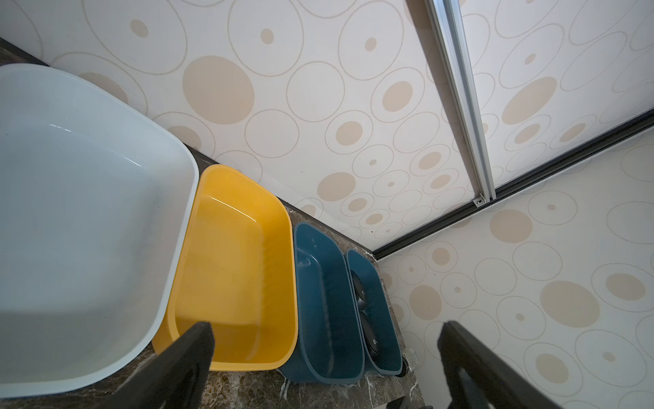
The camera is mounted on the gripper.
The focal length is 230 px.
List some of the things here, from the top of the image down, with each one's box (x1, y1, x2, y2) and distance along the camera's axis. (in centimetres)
- yellow plastic bin: [152, 165, 298, 371], 33.8 cm
- blue plastic bin: [279, 223, 365, 384], 42.3 cm
- blue plastic bin: [346, 250, 402, 375], 50.5 cm

